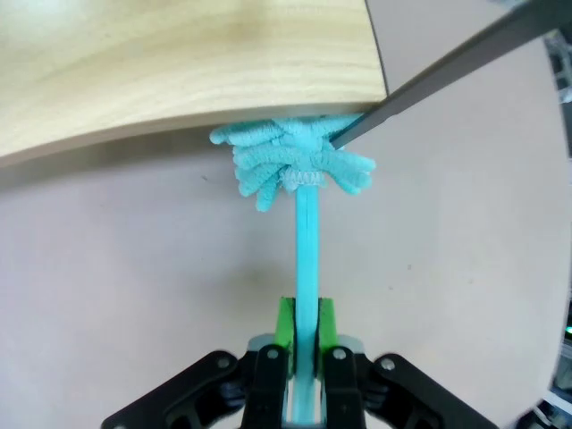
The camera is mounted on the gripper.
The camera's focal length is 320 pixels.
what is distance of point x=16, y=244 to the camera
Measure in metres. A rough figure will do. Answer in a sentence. The z-distance from the camera to point x=16, y=244 is 0.22 m.
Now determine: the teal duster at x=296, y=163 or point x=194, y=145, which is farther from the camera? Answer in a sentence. Of the teal duster at x=296, y=163 and point x=194, y=145, the one sitting further away is point x=194, y=145.
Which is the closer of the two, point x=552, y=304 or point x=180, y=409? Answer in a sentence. In this photo, of point x=552, y=304 and point x=180, y=409, the one closer to the camera is point x=180, y=409.
